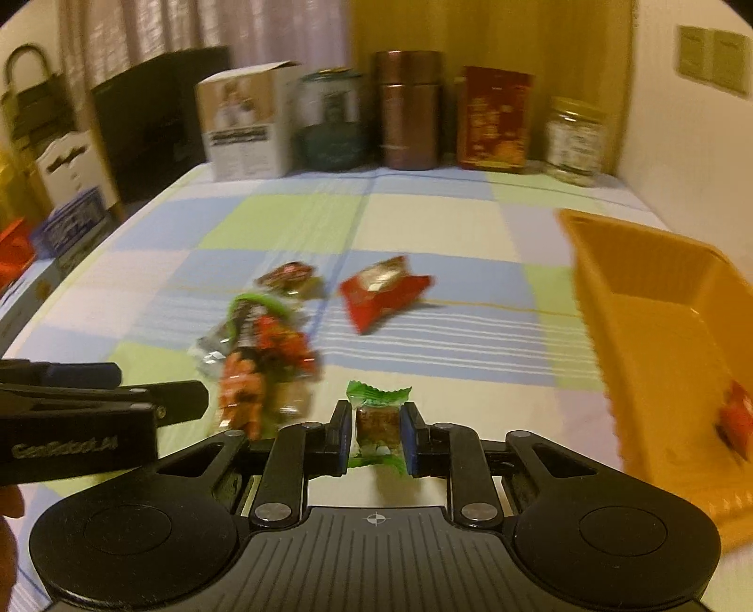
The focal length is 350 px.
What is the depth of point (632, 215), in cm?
40.7
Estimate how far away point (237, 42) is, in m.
1.06
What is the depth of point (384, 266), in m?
0.26
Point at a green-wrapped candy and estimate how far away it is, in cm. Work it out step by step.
Position in the image: (378, 421)
Edges: (375, 465), (378, 388)
Size in pixels = √((378 − 375)² + (465 − 388)²) = 77 px
Physical size ≈ 3.2 cm
Distance = focal length × physical size / size in pixels = 350 × 3.2 / 77 = 14.5 cm
